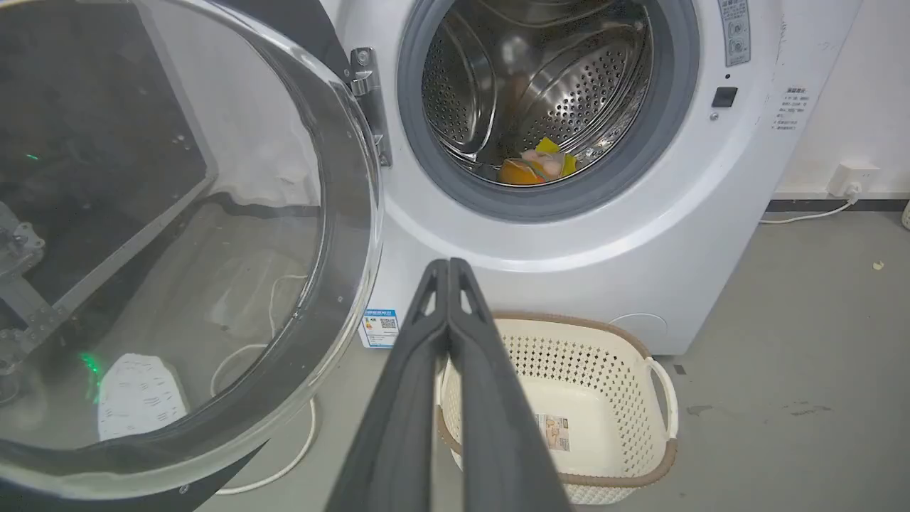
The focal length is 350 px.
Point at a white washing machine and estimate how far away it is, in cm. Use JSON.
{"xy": [603, 235], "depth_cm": 50.6}
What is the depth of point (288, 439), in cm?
58.8
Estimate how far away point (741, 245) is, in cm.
47.7
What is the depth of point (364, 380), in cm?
66.7
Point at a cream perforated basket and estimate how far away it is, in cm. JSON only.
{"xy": [640, 398], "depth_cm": 49.7}
